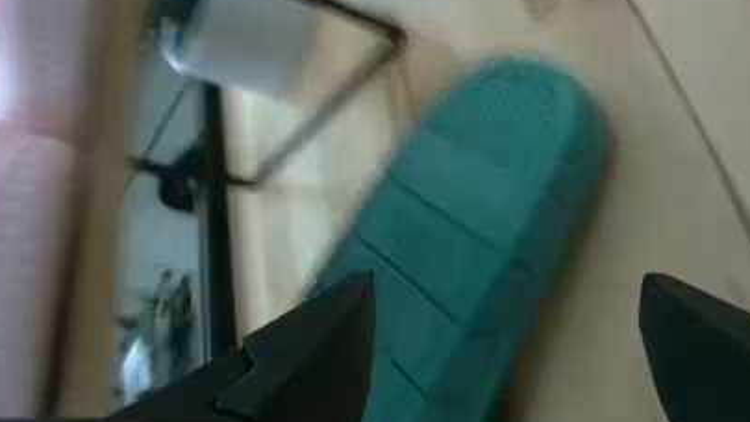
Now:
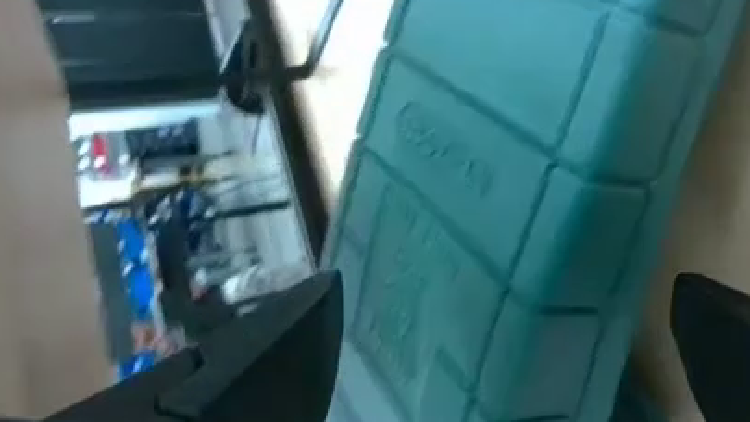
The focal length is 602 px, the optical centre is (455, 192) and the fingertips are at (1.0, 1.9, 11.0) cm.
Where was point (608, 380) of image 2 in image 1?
[489, 387]
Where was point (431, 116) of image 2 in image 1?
[414, 220]
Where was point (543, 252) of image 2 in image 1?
[477, 297]
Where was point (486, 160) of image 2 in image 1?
[447, 247]
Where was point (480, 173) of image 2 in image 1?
[441, 254]
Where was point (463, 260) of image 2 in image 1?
[424, 303]
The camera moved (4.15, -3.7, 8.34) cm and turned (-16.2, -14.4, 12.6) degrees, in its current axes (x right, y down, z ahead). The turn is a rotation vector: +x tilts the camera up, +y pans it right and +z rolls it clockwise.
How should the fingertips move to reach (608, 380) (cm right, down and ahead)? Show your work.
Match in image 1: (489, 387)
Lens distortion: small
Corrected for the turn = (489, 387) rotated by (16.2, 14.4, -12.6) degrees = (665, 187)
Disparity in y = 187 - 380 = -193 px
Pixels from centre = 187 - 192 = -5 px
Depth = (focal length * move down - pixels from centre * move ahead) / disparity = (602 * (-3.7) - (-5) * 8.34) / (-193) = (-2227.4 - (-41.7)) / (-193) = -2185.7 / (-193) = 11.3 cm
Right of the camera = (x - centre x) * depth / focal length = (608 - 455) * 11.3 / 602 = 2.9 cm
Down from the camera = (y - centre y) * depth / focal length = (380 - 192) * 11.3 / 602 = 3.5 cm
Offset = (right, down, depth) - fingertips = (2.9, 3.5, 11.3) - (1.0, 1.9, 11.0) = (1.9, 1.6, 0.3) cm
Between the fingers? maybe
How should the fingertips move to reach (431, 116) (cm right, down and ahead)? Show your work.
Match in image 1: (414, 220)
Lens distortion: small
Corrected for the turn = (414, 220) rotated by (16.2, 14.4, -12.6) degrees = (555, 38)
Disparity in x = 555 - 431 = 124 px
Pixels from centre = 555 - 455 = 100 px
Depth = (focal length * move right - pixels from centre * move ahead) / disparity = (602 * 4.15 - 100 * 8.34) / 124 = (2498.3 - 834) / 124 = 1664.3 / 124 = 13.4 cm
Right of the camera = (x - centre x) * depth / focal length = (431 - 455) * 13.4 / 602 = -0.5 cm
Down from the camera = (y - centre y) * depth / focal length = (116 - 192) * 13.4 / 602 = -1.7 cm
Offset = (right, down, depth) - fingertips = (-0.5, -1.7, 13.4) - (1.0, 1.9, 11.0) = (-1.5, -3.6, 2.4) cm
Between the fingers? no
